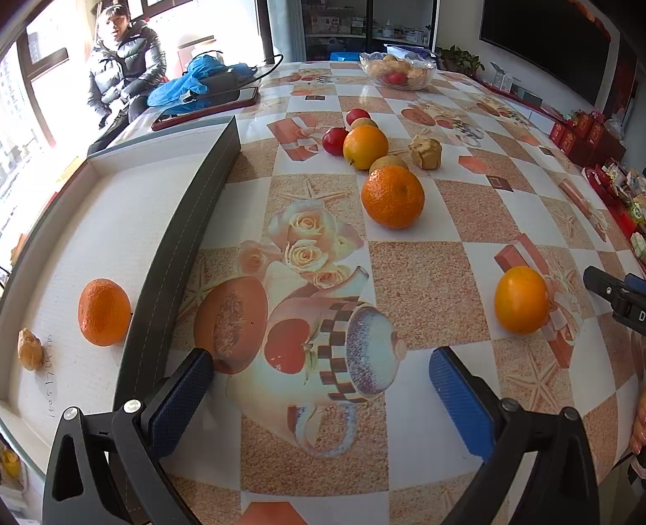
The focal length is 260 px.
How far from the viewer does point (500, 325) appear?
0.381ft

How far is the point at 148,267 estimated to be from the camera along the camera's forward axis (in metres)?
0.139

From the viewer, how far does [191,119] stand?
11.37 inches

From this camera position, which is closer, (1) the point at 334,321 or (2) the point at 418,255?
(1) the point at 334,321

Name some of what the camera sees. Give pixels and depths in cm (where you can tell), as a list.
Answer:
- glass bowl [398,72]
- counter [411,284]: 13.2 cm
- white tray [117,226]: 16.4 cm

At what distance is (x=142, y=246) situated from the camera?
5.86 inches

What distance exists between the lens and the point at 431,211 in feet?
0.539

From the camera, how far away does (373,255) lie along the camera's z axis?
0.143 metres

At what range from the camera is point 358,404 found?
98 mm

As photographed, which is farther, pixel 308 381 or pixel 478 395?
pixel 308 381

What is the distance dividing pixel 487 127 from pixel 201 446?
1.423 ft

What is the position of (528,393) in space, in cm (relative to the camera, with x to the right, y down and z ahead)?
(11.1, 6.8, 9.2)

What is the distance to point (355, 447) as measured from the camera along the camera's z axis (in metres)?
0.087

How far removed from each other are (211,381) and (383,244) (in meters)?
0.118

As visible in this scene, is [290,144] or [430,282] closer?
[430,282]

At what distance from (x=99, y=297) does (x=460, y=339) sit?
0.183 metres

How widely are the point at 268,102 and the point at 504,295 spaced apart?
0.335 metres

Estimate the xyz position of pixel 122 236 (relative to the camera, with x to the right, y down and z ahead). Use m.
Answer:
(-0.156, -0.023, 0.156)
